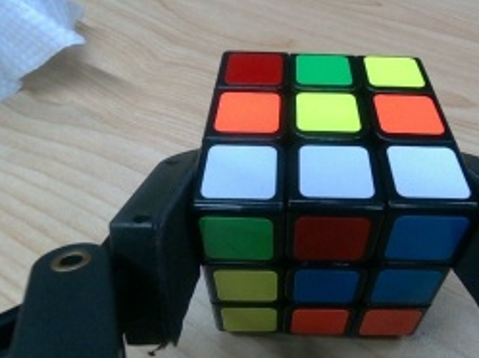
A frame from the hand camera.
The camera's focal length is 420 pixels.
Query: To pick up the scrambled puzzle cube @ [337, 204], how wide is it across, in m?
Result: About 0.052 m across.
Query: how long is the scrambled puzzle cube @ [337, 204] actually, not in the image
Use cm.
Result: It measures roughly 7.5 cm.
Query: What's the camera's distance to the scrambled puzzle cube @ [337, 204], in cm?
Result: 7.5 cm or so.
